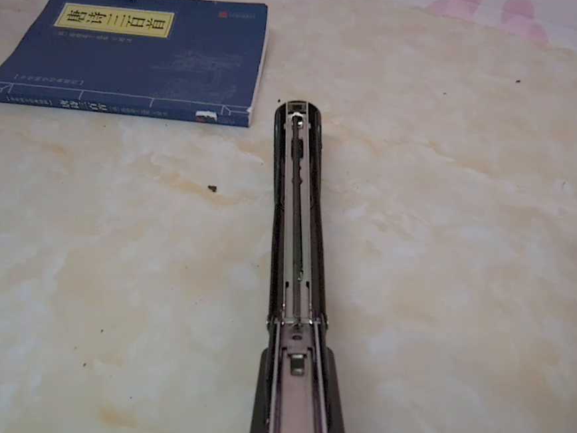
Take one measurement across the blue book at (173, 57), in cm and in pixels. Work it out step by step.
True size ≈ 18.4 cm
Edges: (20, 42), (261, 66)
Size in the image = √((261 − 20)² + (66 − 42)²) = 242 px
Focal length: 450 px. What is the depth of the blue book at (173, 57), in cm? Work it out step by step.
Distance from the camera = focal length × true size ÷ size in the image = 450 × 18.4 ÷ 242 = 34.2 cm
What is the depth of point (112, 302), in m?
0.214
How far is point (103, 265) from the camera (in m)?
0.228
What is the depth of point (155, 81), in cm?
32.3
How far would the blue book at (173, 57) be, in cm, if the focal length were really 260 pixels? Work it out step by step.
Distance from the camera = focal length × true size ÷ size in the image = 260 × 18.4 ÷ 242 = 19.8 cm
